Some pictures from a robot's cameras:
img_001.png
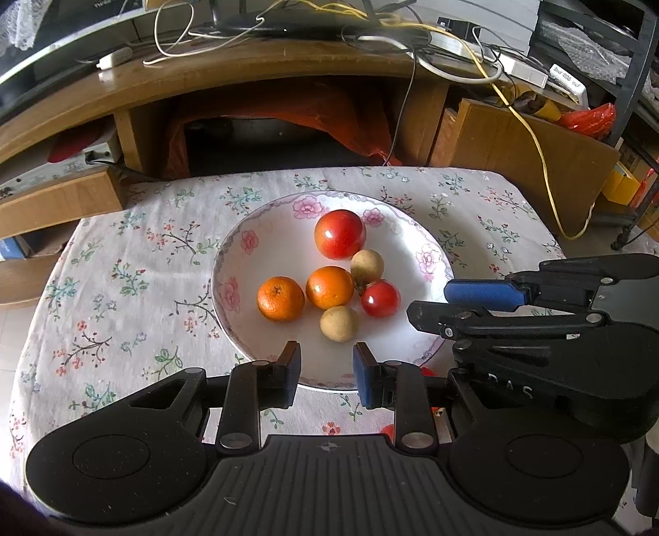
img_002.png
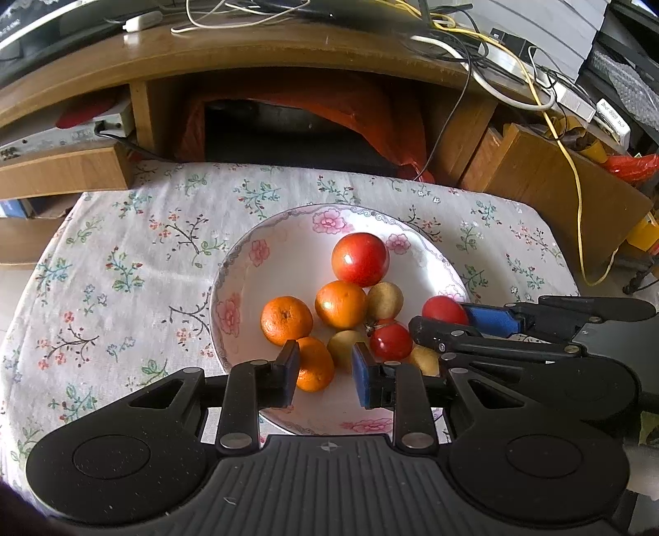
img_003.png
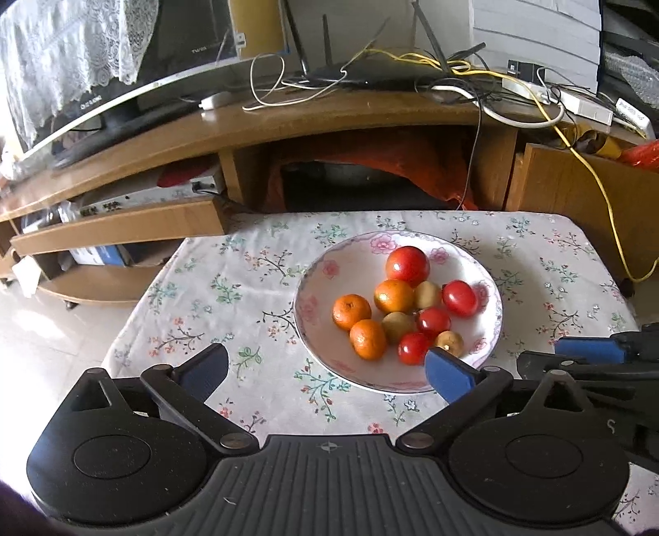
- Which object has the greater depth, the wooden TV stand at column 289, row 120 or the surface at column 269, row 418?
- The wooden TV stand at column 289, row 120
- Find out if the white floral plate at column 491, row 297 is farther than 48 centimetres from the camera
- No
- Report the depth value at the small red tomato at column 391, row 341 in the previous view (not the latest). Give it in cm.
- 19.8 centimetres
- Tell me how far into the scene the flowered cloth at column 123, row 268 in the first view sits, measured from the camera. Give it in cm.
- 24.9 centimetres
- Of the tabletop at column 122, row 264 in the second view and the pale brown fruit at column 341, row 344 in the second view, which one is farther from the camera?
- The tabletop
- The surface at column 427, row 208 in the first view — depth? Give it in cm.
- 33.1 centimetres
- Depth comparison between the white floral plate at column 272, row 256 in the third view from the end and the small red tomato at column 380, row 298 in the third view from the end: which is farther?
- The white floral plate
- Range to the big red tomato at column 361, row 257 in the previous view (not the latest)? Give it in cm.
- 21.6 centimetres
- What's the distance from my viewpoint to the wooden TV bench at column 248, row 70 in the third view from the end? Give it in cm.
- 25.3 centimetres
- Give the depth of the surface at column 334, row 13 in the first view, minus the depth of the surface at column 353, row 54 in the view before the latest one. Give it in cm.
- 14.8 centimetres
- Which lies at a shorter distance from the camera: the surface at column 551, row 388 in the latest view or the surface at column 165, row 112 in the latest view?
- The surface at column 551, row 388 in the latest view
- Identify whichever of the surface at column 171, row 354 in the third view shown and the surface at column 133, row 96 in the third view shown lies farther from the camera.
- The surface at column 133, row 96 in the third view shown
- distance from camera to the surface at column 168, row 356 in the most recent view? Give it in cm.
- 27.0 centimetres
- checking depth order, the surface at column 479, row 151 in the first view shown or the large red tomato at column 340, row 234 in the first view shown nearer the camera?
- The large red tomato at column 340, row 234 in the first view shown
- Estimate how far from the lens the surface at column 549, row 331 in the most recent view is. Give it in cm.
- 24.5 centimetres
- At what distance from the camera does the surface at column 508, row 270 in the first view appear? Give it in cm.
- 28.0 centimetres
